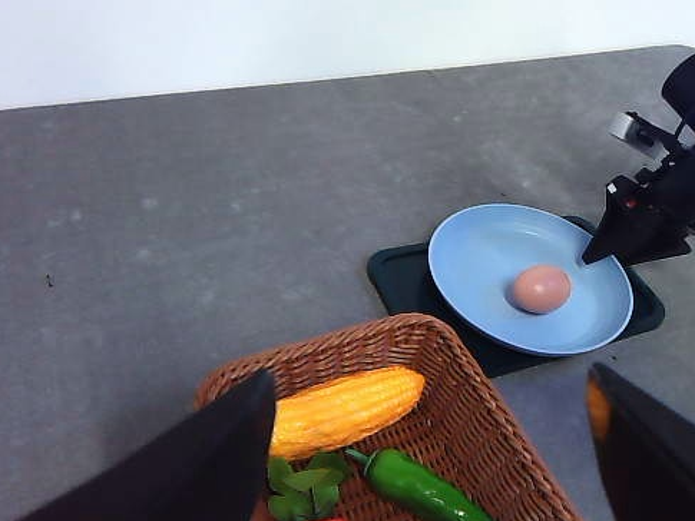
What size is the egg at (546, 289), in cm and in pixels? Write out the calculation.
Physical size ≈ 5.6 cm
Edges: (512, 289), (571, 289)
Size in pixels = 571 − 512 = 59 px
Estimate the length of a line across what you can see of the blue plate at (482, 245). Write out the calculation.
Physical size ≈ 20.3 cm
Edges: (434, 232), (624, 327)
Size in pixels = √((624 − 434)² + (327 − 232)²) = 212 px
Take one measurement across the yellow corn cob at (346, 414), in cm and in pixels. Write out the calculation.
Physical size ≈ 4.5 cm
Edges: (334, 379), (355, 441)
Size in pixels = √((355 − 334)² + (441 − 379)²) = 65 px
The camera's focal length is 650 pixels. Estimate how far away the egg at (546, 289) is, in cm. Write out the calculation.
Depth = focal length × physical size / size in pixels = 650 × 5.6 / 59 = 61.7 cm
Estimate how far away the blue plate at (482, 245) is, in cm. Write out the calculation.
Depth = focal length × physical size / size in pixels = 650 × 20.3 / 212 = 62.2 cm
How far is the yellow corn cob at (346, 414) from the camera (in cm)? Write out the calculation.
Depth = focal length × physical size / size in pixels = 650 × 4.5 / 65 = 45.0 cm
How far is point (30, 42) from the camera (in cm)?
69.6
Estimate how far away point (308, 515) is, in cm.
40.6
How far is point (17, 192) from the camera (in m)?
0.64
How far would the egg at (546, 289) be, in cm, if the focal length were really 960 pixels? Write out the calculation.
Depth = focal length × physical size / size in pixels = 960 × 5.6 / 59 = 91.1 cm
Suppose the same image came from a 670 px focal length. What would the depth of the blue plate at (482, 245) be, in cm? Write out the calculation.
Depth = focal length × physical size / size in pixels = 670 × 20.3 / 212 = 64.2 cm
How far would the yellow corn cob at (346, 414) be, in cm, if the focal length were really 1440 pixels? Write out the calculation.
Depth = focal length × physical size / size in pixels = 1440 × 4.5 / 65 = 99.7 cm
